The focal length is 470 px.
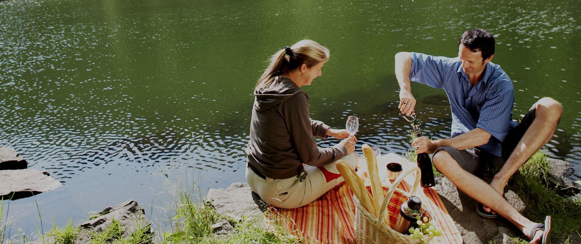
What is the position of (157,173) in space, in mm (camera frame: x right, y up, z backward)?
(-2131, -820, -7741)

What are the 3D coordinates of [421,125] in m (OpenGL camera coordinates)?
(2.34, -0.06, -8.37)

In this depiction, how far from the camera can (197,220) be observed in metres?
4.82

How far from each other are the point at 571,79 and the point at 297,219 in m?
7.80

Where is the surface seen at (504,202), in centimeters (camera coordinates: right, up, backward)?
(201, -76, -440)

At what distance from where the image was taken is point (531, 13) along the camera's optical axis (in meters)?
16.1

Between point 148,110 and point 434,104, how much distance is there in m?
6.18

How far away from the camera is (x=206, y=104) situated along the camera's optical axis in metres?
10.8

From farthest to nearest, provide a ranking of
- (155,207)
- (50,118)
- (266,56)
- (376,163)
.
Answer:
(266,56), (50,118), (155,207), (376,163)

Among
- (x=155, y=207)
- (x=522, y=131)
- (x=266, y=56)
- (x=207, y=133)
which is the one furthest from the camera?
(x=266, y=56)

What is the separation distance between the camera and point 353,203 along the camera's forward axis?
4.90 m

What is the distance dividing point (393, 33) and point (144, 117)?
9264mm

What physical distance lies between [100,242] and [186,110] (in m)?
5.96

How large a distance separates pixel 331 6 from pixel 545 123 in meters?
19.3

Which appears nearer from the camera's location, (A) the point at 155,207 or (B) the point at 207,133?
(A) the point at 155,207

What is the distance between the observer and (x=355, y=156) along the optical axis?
509 cm

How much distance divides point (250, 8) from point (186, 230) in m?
21.4

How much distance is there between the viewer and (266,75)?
456 centimetres

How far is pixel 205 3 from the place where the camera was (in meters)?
28.5

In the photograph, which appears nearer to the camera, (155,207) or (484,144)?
(484,144)

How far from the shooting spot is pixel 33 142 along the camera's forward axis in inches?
377

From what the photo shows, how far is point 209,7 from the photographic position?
26.8m
